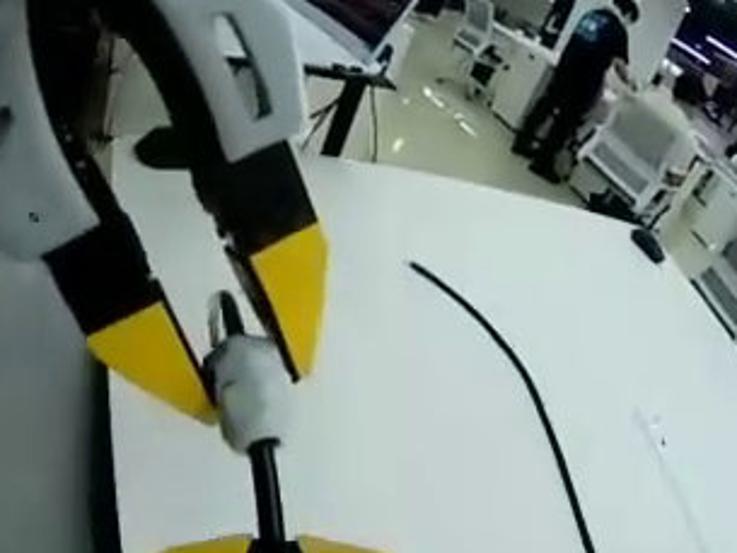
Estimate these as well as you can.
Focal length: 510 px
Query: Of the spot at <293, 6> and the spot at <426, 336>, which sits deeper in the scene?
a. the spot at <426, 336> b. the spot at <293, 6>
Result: b
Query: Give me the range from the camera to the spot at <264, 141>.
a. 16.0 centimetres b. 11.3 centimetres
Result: b
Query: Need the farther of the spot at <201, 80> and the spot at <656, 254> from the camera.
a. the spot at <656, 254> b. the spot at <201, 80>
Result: a
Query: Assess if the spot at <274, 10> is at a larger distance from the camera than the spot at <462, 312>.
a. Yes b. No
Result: b
